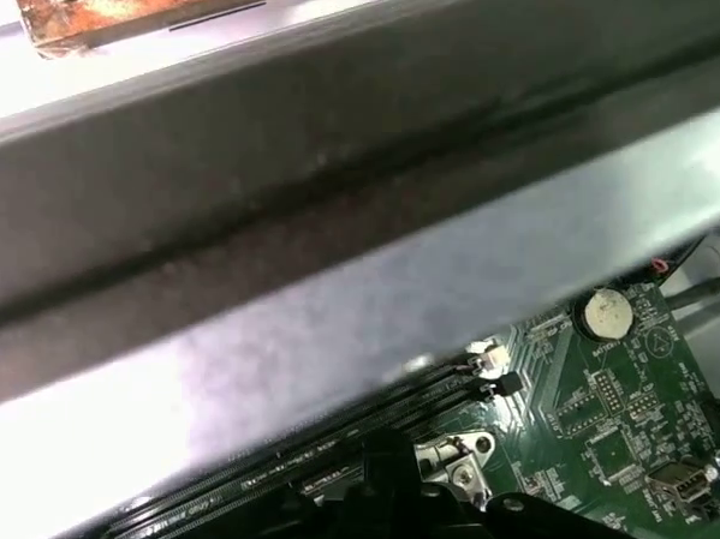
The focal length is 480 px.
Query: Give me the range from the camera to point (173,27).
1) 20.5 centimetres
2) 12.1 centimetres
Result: 1
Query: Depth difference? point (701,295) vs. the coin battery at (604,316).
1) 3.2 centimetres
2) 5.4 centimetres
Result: 1
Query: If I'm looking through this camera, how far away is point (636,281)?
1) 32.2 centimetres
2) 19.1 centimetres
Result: 2
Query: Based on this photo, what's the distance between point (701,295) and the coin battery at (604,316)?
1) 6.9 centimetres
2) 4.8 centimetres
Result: 1
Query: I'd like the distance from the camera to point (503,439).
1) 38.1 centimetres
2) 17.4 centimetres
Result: 2
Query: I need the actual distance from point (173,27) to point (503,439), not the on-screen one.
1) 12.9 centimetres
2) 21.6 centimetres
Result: 2
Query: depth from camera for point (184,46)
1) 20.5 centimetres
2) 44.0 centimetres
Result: 1
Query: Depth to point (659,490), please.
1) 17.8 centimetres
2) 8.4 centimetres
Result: 1
